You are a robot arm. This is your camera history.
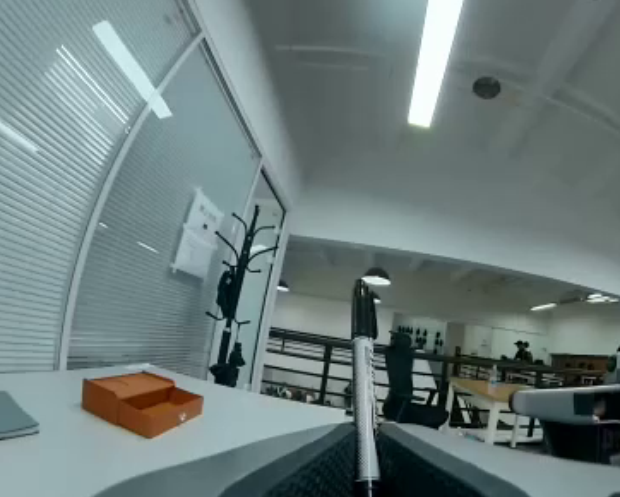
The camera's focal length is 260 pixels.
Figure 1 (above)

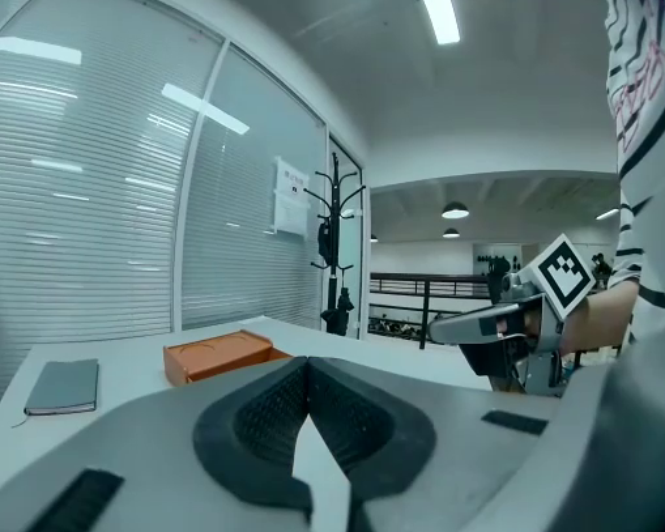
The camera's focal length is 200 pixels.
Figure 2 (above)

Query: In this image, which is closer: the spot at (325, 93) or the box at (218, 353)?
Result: The box at (218, 353) is the nearer one.
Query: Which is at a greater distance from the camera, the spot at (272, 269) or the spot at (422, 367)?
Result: The spot at (272, 269), by depth.
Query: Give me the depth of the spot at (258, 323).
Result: The depth is 2.9 ft.
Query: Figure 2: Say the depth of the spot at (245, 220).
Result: Somewhere near 3.1 ft.
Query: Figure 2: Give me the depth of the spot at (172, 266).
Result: Roughly 2.1 ft from the viewpoint.
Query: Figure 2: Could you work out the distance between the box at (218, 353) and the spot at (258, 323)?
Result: Estimated: 1.6 ft.
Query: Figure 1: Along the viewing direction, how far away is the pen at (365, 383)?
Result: 0.4 ft from the camera.
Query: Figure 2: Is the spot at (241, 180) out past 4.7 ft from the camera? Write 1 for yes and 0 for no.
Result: 0
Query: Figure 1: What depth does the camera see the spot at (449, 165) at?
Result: I'd estimate 10.0 ft.
